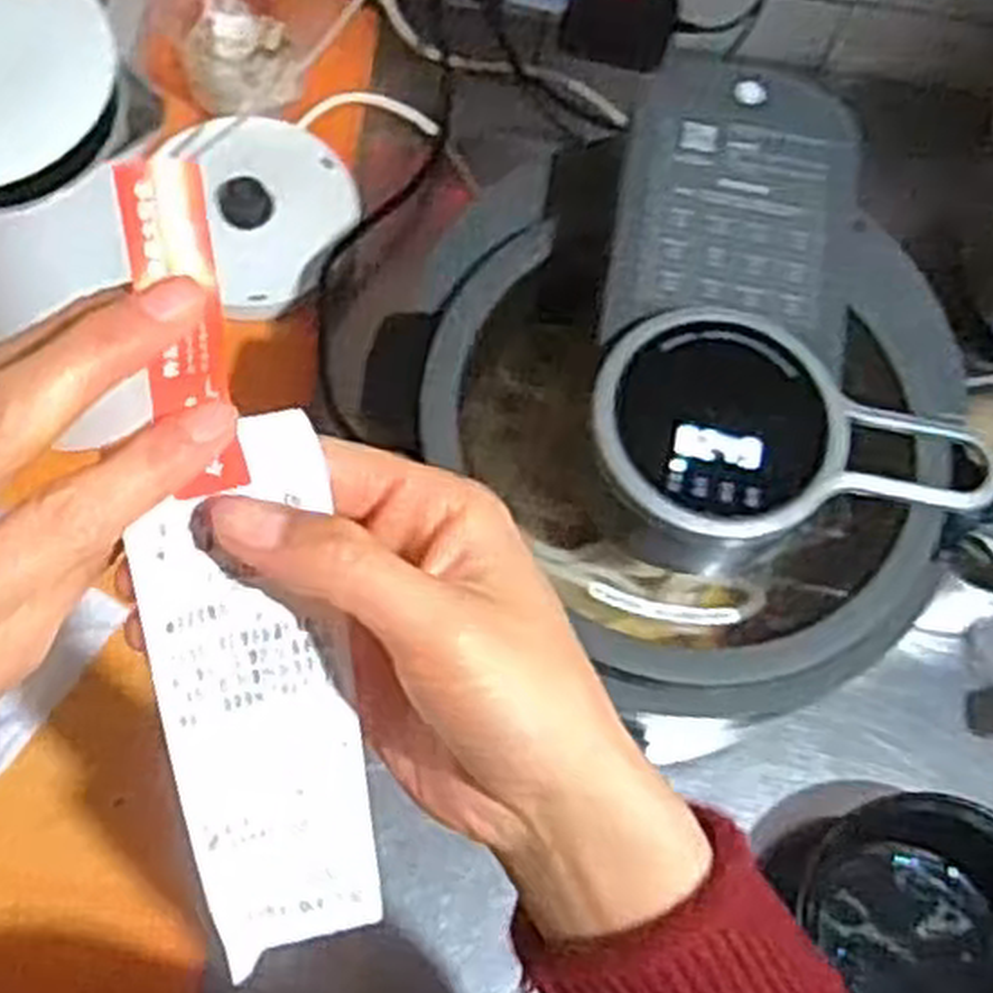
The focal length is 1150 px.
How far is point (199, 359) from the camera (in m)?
0.27
